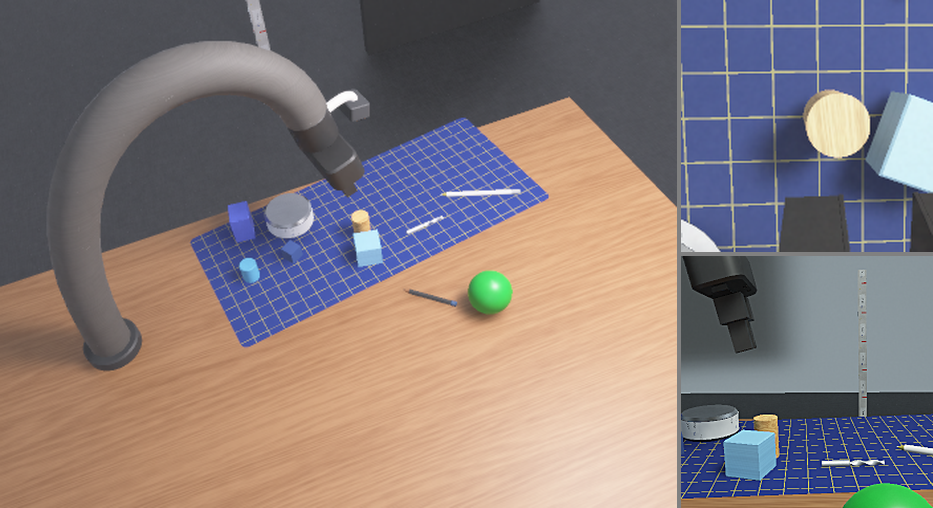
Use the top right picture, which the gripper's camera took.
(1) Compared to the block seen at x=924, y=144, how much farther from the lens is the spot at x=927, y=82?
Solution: 0.038 m.
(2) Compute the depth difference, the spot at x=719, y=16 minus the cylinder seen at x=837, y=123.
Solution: 0.041 m.
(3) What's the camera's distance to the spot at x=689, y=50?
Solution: 0.239 m.
